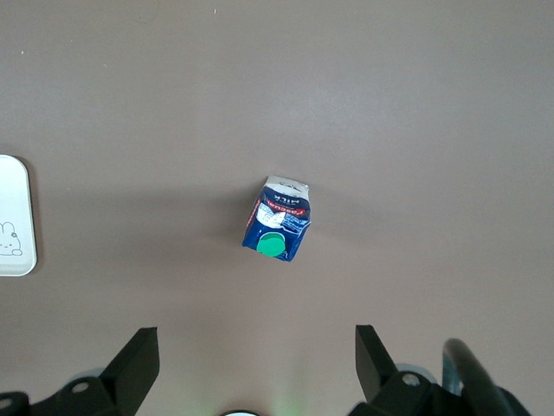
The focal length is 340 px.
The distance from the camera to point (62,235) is 0.61 meters.
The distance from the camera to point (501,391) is 0.09 meters.
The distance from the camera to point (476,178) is 0.61 meters.
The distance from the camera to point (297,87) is 0.57 meters.
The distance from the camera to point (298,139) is 0.59 meters.
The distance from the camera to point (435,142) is 0.59 meters.
